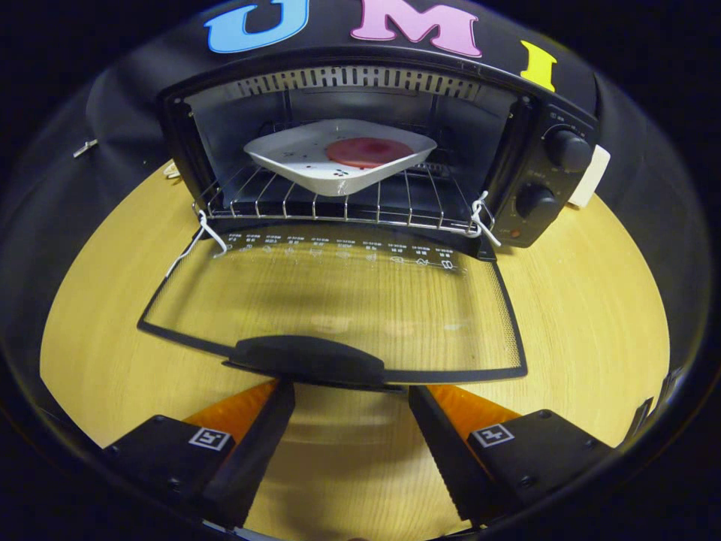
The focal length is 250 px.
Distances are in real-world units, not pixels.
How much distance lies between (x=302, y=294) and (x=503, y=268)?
0.645ft

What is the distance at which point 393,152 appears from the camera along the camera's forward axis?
0.622ft

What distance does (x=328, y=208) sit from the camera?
197 mm

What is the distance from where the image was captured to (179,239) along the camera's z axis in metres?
0.24

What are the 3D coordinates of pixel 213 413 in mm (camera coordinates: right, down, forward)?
(-71, 78, 83)

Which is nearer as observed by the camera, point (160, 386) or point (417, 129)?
point (160, 386)

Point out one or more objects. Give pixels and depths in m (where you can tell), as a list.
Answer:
- white square plate (318, 177): 0.152 m
- black toaster oven (527, 161): 0.129 m
- white plug block (592, 179)

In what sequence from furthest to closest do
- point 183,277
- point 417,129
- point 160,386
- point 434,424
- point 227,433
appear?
point 417,129 → point 183,277 → point 160,386 → point 434,424 → point 227,433

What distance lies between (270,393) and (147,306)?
17.9 cm

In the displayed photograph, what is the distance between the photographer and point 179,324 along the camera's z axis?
0.564 feet

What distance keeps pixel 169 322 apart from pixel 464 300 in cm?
26.8

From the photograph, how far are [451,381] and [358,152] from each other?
219mm

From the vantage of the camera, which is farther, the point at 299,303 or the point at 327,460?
the point at 299,303

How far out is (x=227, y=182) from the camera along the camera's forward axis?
0.20 metres

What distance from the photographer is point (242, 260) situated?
221 mm

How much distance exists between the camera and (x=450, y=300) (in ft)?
0.65

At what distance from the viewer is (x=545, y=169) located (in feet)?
0.43

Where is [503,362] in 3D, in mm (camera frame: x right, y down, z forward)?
(115, 82, 159)
